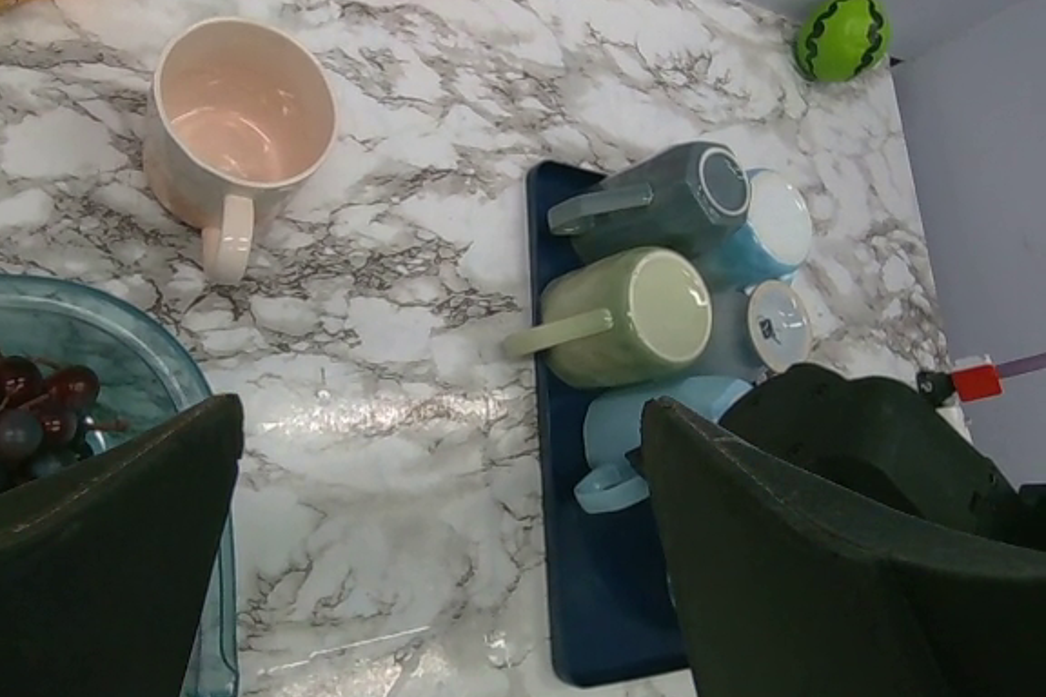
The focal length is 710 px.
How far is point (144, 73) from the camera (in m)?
0.404
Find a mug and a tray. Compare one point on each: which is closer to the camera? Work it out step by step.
Mug: pixel (240, 118), depth ≈ 41.7 cm
Tray: pixel (616, 632), depth ≈ 47.9 cm
Compare the depths: 41.7 < 47.9
Answer: mug
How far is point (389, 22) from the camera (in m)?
0.494
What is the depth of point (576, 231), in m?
0.506
